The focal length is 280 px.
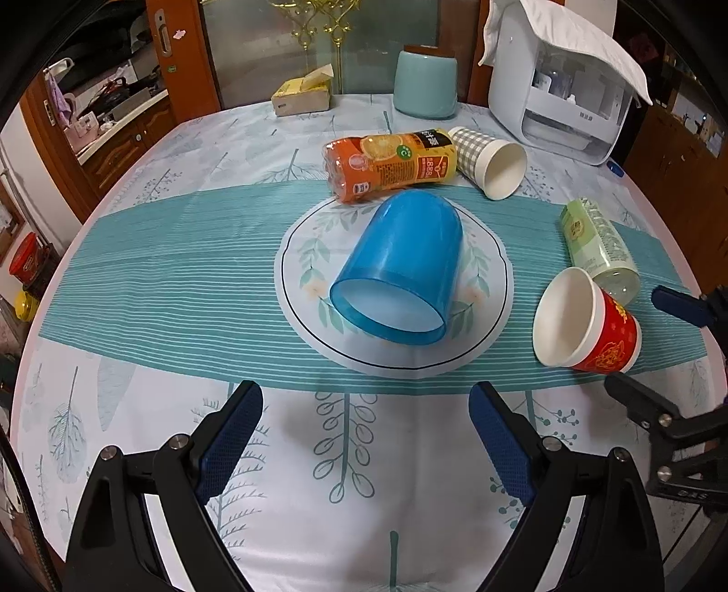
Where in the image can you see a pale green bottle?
(600,250)

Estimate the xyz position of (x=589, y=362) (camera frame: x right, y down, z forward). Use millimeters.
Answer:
(150, 35, 137)

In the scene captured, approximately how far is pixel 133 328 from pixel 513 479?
0.292 m

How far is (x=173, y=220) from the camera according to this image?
10.53 inches

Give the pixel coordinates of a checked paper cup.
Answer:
(491, 161)

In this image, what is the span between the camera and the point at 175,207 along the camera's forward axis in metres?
0.281

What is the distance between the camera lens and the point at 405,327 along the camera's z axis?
18.0 cm

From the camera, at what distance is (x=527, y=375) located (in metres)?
0.174

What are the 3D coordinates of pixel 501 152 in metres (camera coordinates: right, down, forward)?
(0.148, -0.167, 0.237)

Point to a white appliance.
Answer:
(564, 86)

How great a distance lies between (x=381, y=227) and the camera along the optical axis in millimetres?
168

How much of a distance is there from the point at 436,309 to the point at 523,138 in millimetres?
432

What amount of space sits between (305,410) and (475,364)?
0.384 feet

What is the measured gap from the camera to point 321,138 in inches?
13.72

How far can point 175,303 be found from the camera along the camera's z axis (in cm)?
20.7

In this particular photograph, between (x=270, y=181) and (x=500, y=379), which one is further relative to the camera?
(x=270, y=181)

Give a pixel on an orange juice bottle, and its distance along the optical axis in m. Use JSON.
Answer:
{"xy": [391, 164], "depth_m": 0.230}

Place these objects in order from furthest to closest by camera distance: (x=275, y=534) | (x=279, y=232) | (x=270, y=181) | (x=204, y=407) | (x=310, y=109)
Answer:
1. (x=310, y=109)
2. (x=270, y=181)
3. (x=279, y=232)
4. (x=204, y=407)
5. (x=275, y=534)

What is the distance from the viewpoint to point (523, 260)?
0.750 feet

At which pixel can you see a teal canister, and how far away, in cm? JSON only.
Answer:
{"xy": [425, 86], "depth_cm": 34.0}

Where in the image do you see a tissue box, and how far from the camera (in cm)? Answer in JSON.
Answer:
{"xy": [302, 95], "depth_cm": 38.2}

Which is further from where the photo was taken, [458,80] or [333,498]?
[458,80]

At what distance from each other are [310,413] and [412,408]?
0.063 m
